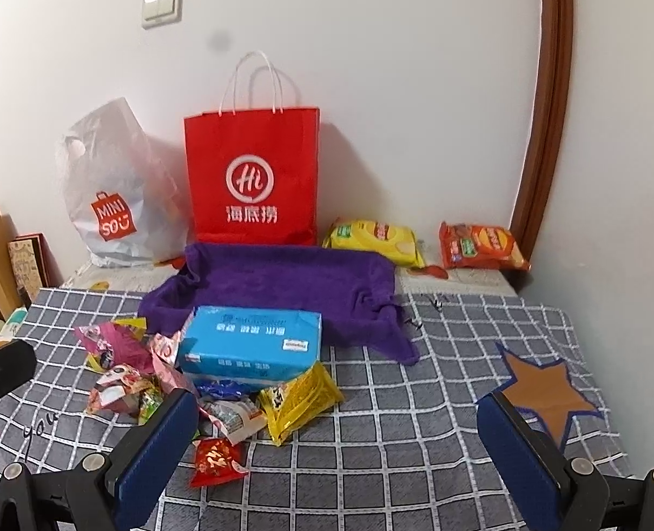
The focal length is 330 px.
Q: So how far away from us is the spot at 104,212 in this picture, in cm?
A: 53.0 cm
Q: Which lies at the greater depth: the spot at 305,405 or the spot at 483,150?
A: the spot at 483,150
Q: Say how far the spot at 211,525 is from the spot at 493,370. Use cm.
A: 37.4 cm
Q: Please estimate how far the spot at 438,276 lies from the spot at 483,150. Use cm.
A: 29.9 cm
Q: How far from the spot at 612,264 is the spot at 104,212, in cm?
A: 91.4 cm
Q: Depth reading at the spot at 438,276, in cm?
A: 59.7 cm
